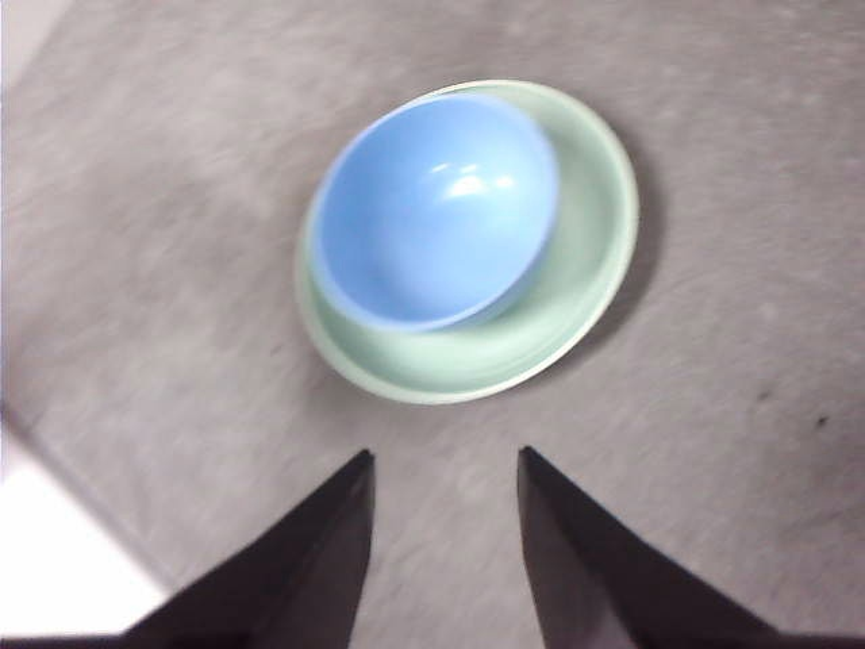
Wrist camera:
Out of the green plate at (x=476, y=361) and the blue bowl at (x=434, y=210), which is closer to the end effector? -> the green plate
